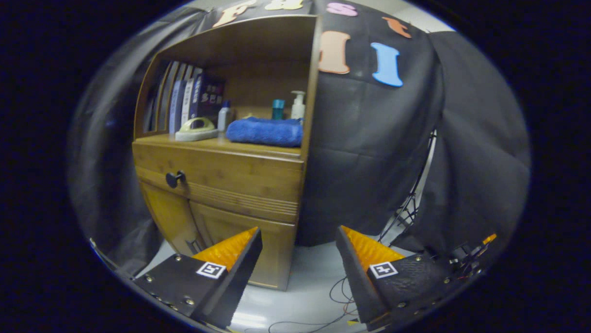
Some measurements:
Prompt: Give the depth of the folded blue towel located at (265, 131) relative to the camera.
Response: Around 31.4 cm

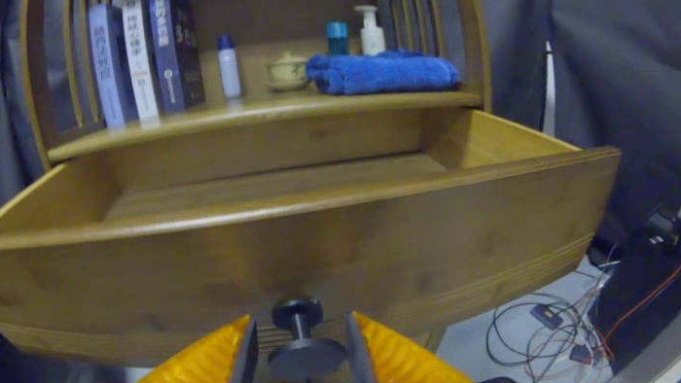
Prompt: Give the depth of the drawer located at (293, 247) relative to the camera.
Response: Around 13.8 cm

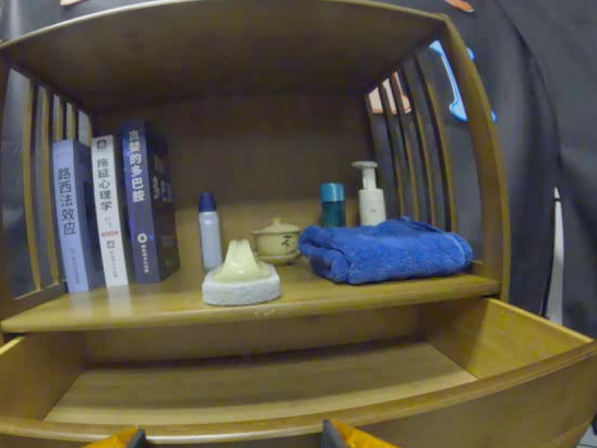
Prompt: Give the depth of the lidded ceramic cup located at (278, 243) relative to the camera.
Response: Around 54.6 cm

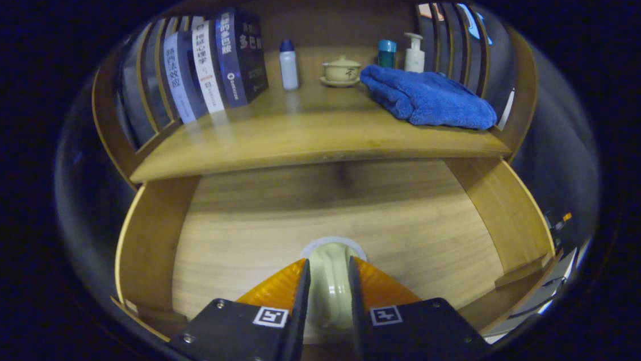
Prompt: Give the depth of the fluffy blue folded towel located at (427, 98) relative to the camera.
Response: Around 16.1 cm

